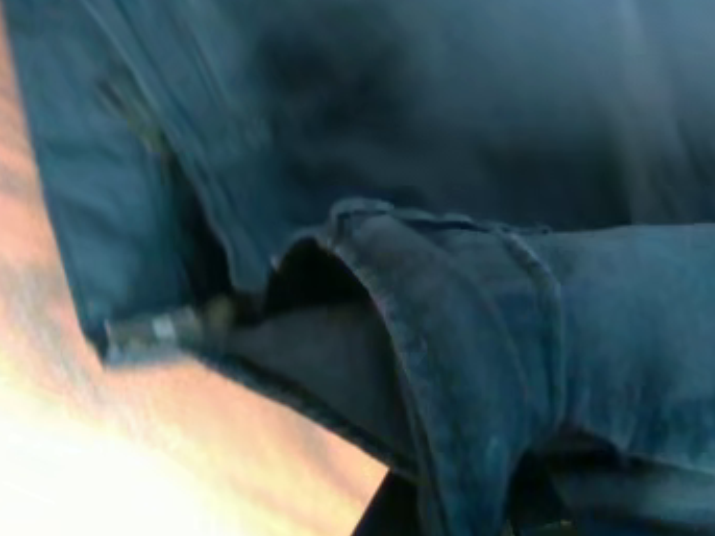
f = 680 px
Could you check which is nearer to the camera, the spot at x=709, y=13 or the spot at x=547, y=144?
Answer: spot at x=547, y=144
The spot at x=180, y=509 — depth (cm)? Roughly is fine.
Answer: 29
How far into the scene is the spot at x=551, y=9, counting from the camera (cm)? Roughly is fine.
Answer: 36
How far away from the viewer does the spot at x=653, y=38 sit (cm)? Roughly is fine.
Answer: 38
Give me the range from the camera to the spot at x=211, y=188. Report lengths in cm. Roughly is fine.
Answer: 29
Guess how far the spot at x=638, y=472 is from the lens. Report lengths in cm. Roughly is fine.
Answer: 17
